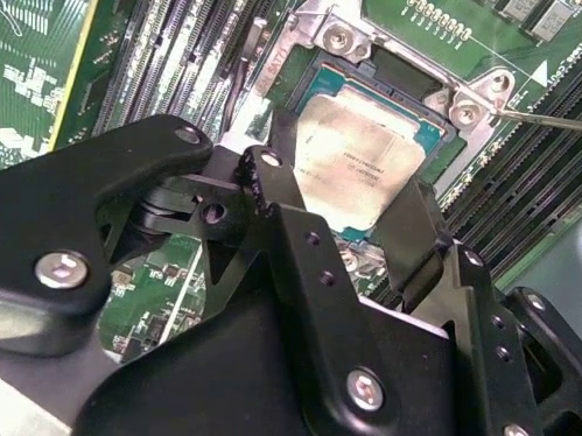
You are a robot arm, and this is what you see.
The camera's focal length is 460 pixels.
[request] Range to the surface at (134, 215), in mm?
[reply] Roughly 105 mm.
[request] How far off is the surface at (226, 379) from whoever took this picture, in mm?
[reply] The surface at (226, 379) sits about 66 mm away.
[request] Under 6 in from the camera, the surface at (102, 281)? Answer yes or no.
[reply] Yes
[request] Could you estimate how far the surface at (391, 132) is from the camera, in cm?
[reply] It's 14.3 cm away.
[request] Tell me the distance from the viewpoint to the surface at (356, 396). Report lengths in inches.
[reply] About 2.5 in from the camera.
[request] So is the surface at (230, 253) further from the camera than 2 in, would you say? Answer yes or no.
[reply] Yes
